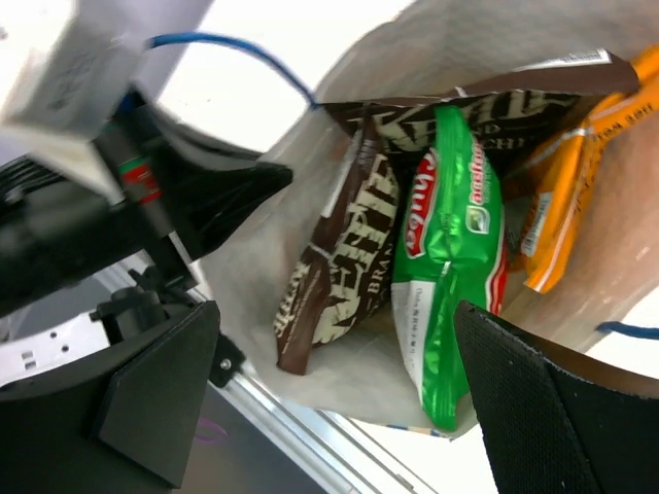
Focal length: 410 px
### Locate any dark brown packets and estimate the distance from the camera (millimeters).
column 345, row 257, 268 mm

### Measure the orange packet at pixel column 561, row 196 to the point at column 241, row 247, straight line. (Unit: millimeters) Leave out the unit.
197

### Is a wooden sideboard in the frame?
no

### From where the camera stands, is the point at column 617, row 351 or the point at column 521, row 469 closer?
point at column 521, row 469

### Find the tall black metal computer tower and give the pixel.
tall black metal computer tower not found

